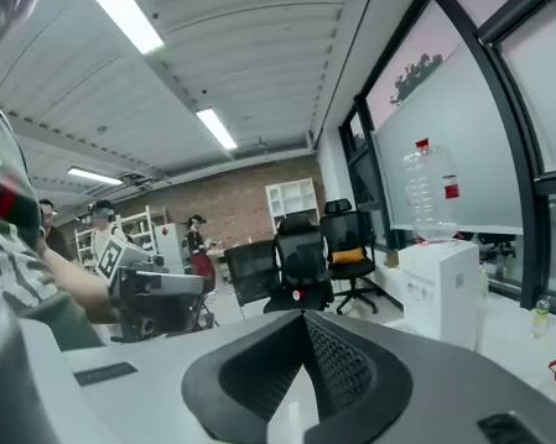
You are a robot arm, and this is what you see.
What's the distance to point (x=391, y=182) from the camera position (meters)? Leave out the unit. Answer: 1.90
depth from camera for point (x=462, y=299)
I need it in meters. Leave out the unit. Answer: 0.55
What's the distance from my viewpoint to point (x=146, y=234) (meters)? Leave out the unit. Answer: 3.66
